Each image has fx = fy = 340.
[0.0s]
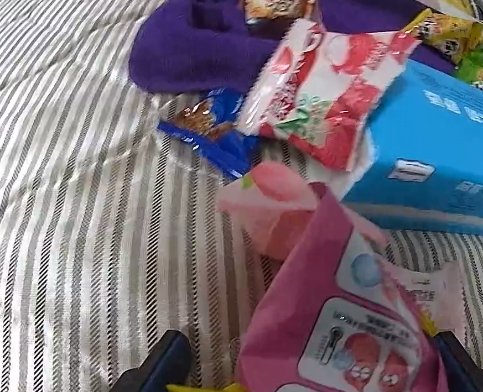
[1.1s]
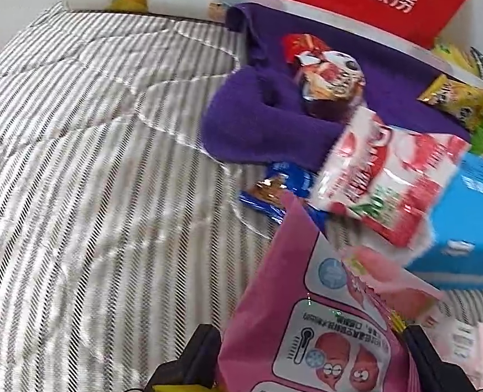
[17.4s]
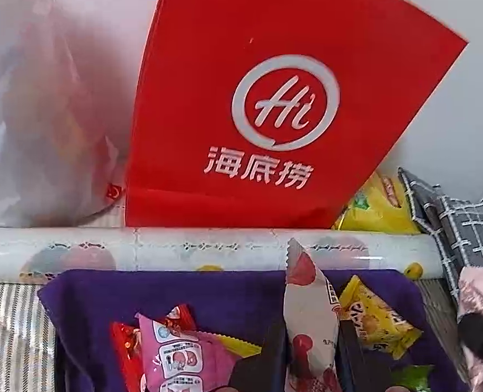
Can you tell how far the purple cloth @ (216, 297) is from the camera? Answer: 27.0 centimetres
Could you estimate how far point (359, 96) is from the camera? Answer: 25.5 centimetres
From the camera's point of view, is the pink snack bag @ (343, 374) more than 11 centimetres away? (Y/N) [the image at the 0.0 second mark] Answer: N
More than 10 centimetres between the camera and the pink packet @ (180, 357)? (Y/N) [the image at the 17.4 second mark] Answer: Y
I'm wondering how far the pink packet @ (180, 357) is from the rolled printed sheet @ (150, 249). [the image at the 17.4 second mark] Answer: 10.0 centimetres
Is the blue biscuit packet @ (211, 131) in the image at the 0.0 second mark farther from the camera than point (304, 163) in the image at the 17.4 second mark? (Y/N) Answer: N
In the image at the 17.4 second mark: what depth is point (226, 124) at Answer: 26.4 centimetres
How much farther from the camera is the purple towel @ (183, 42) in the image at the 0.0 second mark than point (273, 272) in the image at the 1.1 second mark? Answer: 8.1 centimetres
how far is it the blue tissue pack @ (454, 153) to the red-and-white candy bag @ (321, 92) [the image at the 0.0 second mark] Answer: 6.3 centimetres
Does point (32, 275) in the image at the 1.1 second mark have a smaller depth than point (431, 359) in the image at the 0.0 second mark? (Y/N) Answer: N
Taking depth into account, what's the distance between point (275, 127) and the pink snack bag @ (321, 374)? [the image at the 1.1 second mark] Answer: 14.8 centimetres
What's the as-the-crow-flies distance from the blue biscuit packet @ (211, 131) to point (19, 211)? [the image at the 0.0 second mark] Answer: 10.0 centimetres
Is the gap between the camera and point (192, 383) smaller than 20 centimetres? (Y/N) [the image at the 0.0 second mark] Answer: Y
